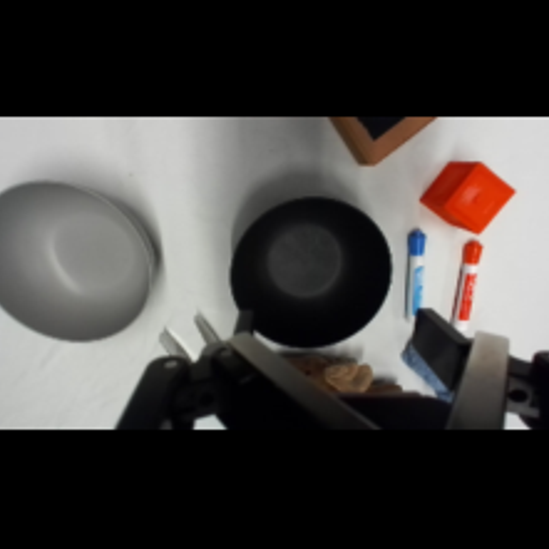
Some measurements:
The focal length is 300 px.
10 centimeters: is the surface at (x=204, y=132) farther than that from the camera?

Yes

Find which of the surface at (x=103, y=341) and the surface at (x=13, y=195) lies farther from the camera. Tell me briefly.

The surface at (x=103, y=341).

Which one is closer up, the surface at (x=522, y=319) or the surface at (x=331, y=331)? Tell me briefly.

The surface at (x=331, y=331), it seems.

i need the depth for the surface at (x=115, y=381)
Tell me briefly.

Roughly 42.3 centimeters.

